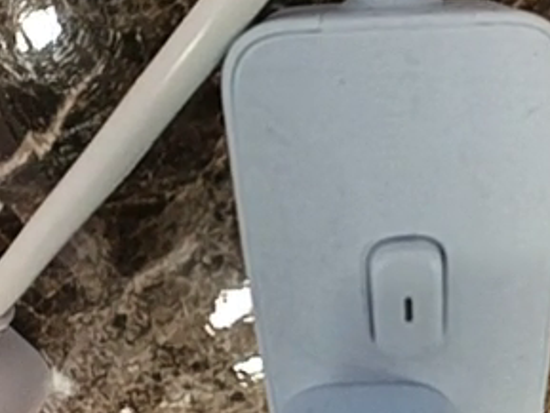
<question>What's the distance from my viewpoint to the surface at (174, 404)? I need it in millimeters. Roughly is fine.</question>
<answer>~135 mm</answer>
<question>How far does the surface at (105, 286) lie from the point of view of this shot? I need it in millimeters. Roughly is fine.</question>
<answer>~124 mm</answer>
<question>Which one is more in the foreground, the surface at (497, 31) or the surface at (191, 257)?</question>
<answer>the surface at (497, 31)</answer>
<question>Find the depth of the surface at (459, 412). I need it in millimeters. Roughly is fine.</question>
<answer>~95 mm</answer>
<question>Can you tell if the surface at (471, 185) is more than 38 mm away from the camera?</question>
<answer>yes</answer>
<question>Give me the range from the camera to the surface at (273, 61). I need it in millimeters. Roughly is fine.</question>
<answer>~76 mm</answer>
